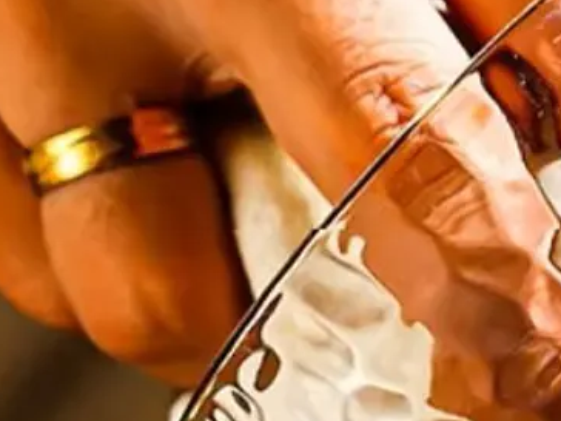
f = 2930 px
1. What would a ruler say the gold ring @ column 107, row 147 is, lengthwise? Roughly is fine. Answer in a sentence.
Taking its longest dimension, the gold ring @ column 107, row 147 measures about 2 centimetres.
